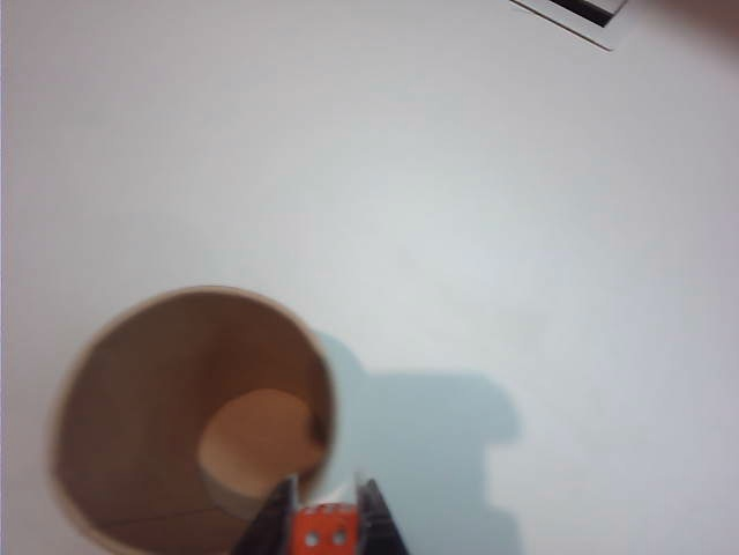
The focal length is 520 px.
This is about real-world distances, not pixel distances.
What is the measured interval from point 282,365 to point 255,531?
0.413 ft

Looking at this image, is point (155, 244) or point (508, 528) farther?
point (155, 244)

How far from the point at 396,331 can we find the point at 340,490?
75 mm

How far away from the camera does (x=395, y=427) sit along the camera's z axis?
0.233 meters

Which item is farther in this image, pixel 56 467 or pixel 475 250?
pixel 475 250

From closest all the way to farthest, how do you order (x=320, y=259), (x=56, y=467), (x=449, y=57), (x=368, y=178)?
(x=56, y=467) → (x=320, y=259) → (x=368, y=178) → (x=449, y=57)

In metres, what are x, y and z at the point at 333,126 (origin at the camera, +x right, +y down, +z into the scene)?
(-0.025, -0.086, 0.302)

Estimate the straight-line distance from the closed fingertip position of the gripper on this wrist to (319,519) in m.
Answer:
0.007

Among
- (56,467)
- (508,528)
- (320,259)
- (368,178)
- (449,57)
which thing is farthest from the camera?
(449,57)

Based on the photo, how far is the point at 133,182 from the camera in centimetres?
28.6

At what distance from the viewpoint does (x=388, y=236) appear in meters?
0.272

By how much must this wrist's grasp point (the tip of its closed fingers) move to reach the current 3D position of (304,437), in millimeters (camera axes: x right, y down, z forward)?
(-22, 32, 128)

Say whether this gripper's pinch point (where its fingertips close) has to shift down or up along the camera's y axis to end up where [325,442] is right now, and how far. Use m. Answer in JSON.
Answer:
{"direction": "down", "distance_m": 0.033}

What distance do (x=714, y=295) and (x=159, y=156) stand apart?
0.978ft

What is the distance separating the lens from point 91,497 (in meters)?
0.140

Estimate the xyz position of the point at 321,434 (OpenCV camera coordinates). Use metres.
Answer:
(-0.023, 0.067, 0.224)

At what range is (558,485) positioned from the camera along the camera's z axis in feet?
0.733

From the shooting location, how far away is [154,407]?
183mm

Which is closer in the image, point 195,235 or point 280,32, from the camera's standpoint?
point 195,235

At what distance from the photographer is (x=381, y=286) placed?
0.261 metres

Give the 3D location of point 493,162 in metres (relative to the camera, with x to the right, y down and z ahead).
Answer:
(0.065, -0.063, 0.292)

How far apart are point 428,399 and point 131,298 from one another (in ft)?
0.498

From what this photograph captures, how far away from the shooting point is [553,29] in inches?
13.14

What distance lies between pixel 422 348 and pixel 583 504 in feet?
0.306

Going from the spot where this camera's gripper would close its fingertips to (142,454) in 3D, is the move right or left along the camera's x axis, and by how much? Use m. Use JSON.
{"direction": "left", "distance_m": 0.069}

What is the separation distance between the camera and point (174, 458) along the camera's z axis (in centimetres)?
19.9

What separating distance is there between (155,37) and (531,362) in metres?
0.297
